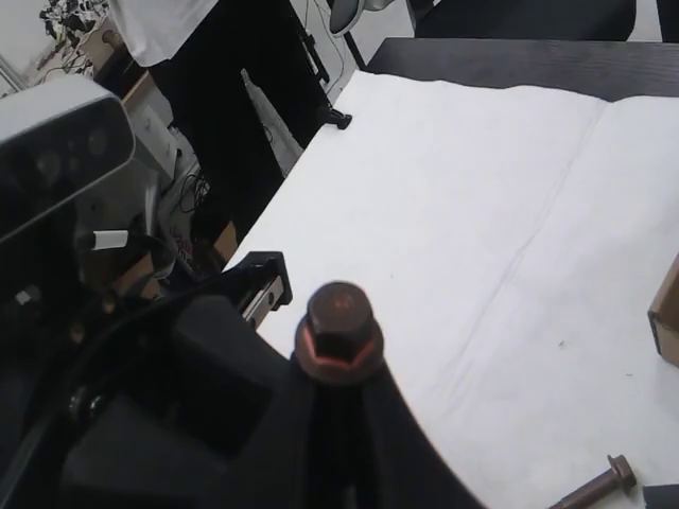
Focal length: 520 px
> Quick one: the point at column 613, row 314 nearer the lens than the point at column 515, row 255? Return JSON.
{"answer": true}
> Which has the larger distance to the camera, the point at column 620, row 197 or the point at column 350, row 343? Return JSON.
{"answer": "point at column 620, row 197"}
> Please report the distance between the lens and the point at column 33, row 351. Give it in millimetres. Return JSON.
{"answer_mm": 159}
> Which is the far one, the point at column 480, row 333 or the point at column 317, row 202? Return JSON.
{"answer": "point at column 317, row 202"}
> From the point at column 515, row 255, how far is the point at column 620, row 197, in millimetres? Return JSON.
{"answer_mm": 89}
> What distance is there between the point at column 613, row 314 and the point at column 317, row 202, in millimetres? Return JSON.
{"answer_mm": 368}
